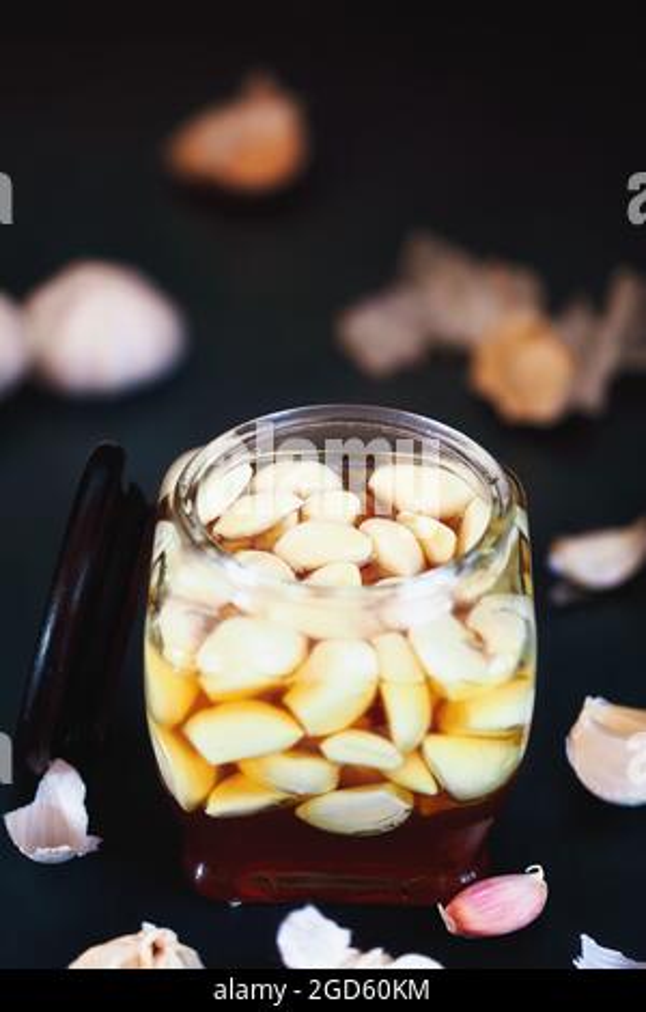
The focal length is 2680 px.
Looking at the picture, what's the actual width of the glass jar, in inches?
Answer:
3
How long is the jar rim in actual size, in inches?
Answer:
3
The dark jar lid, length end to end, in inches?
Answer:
3
